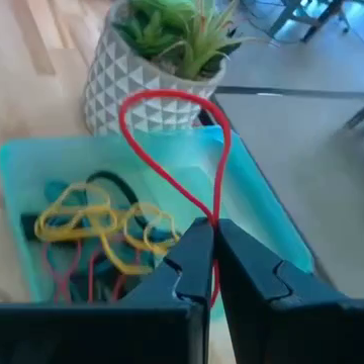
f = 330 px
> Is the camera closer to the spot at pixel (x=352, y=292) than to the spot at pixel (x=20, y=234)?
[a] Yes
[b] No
b
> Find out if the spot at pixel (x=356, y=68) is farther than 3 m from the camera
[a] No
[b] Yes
b
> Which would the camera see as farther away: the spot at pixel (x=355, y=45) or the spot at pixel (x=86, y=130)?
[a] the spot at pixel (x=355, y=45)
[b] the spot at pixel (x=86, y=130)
a
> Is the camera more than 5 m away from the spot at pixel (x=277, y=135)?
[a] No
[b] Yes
a
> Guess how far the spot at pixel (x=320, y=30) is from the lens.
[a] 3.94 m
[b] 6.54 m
a
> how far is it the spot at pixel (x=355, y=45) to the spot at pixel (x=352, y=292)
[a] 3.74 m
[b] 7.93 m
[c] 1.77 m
a
